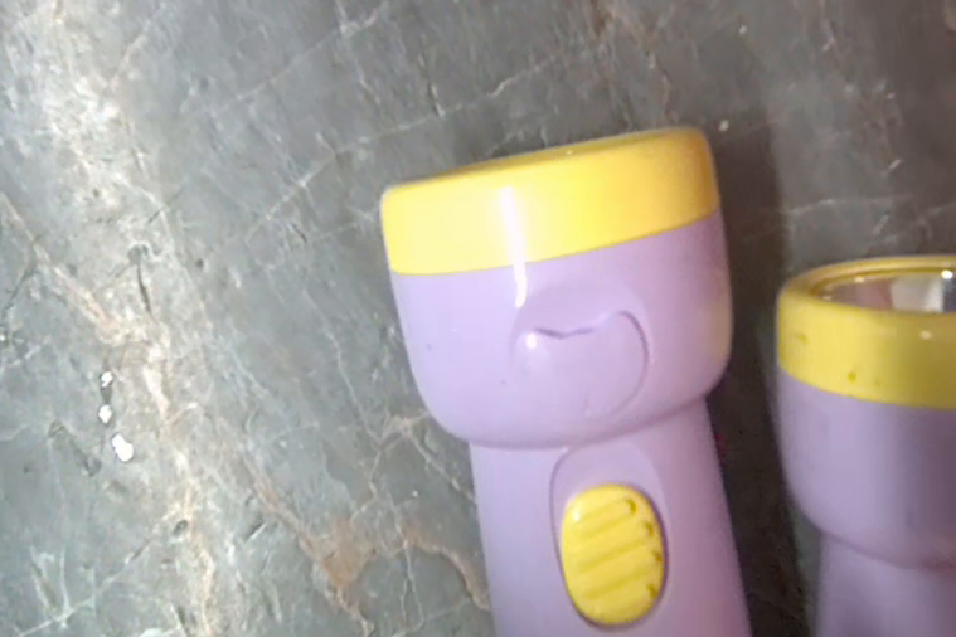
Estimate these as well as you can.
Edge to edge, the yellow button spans 1.3 cm.
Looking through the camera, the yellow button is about 10.5 cm away.
